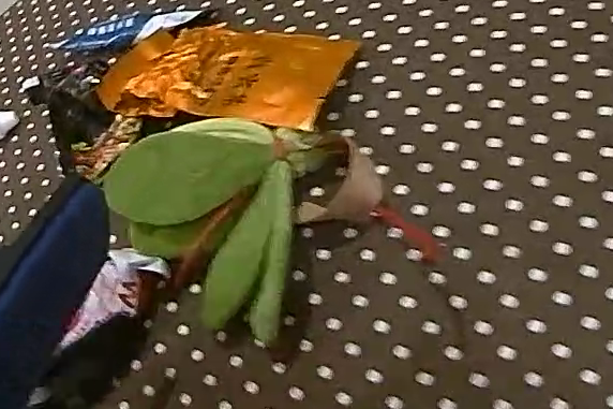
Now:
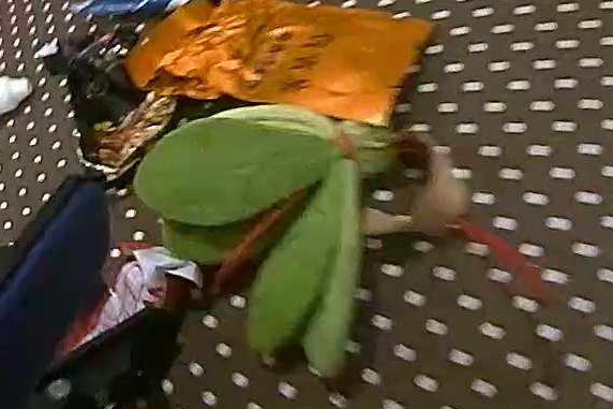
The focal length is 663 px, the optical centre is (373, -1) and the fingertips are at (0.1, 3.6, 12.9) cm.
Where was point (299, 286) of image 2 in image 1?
[242, 271]
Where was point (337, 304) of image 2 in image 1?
[272, 283]
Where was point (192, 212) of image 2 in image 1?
[152, 213]
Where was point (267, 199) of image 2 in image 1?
[215, 199]
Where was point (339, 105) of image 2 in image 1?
[274, 115]
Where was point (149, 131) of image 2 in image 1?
[118, 147]
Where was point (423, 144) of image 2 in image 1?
[348, 145]
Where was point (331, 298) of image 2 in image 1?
[268, 279]
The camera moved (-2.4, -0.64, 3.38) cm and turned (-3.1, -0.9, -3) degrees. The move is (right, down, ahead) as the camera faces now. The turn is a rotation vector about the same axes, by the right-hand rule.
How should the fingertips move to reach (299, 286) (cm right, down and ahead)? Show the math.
Match in image 1: (242, 271)
Lens distortion: large, but it mostly cancels out here
Corrected for the turn = (242, 271) rotated by (3.1, 0.9, 3) degrees = (243, 222)
Parallax in y = 222 − 286 = -64 px
Pixels from centre = 222 − (-1) = 223 px
Depth = (focal length × move down − pixels from centre × move ahead) ÷ parallax = (663 × (-0.64) − 223 × 3.38) ÷ (-64) = (-424.32 − 753.74) ÷ (-64) = -1178.06 ÷ (-64) = 18.4 cm
Right of the camera ≈ -2.2 cm
Down from the camera ≈ 8.6 cm
Offset = (right, down, depth) − fingertips = (-2.2, 8.6, 18.4) − (0.1, 3.6, 12.9) = (-2.3, 5.0, 5.5) cm
Between the fingers? no
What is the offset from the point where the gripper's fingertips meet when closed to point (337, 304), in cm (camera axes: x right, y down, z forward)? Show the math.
Match in image 1: (272, 283)
Lens distortion: large, but it mostly cancels out here
Corrected for the turn = (272, 283) rotated by (3.1, 0.9, 3) degrees = (271, 236)
Parallax in y = 236 − 304 = -68 px
Pixels from centre = 236 − (-1) = 237 px
Depth = (focal length × move down − pixels from centre × move ahead) ÷ parallax = (663 × (-0.64) − 237 × 3.38) ÷ (-68) = (-424.32 − 801.06) ÷ (-68) = -1225.38 ÷ (-68) = 18.0 cm
Right of the camera ≈ -1.1 cm
Down from the camera ≈ 8.9 cm
Offset = (right, down, depth) − fingertips = (-1.1, 8.9, 18.0) − (0.1, 3.6, 12.9) = (-1.2, 5.3, 5.1) cm
Between the fingers? no
